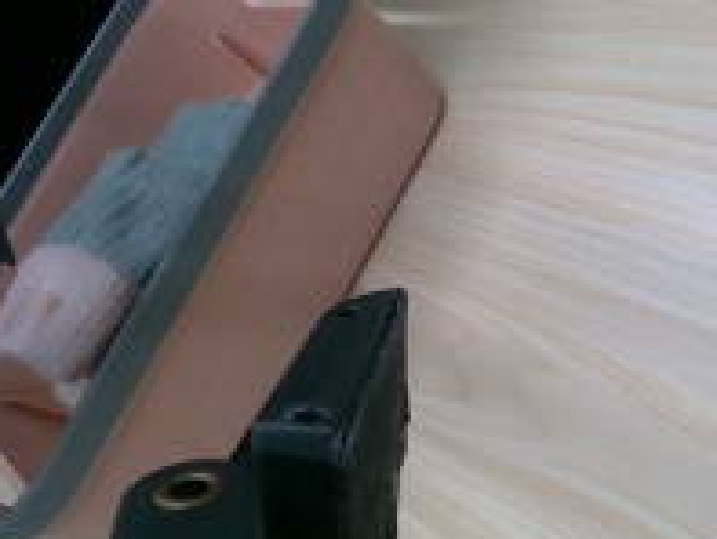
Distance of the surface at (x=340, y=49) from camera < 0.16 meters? No.
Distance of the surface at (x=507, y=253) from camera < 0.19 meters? No.
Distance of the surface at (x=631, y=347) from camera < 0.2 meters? No.
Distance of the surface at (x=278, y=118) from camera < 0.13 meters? No.
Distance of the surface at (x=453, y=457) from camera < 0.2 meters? No.
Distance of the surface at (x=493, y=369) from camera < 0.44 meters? Yes.
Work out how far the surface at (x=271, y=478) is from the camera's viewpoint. 0.072 meters.
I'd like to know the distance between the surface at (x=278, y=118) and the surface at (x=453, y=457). 0.144 meters.
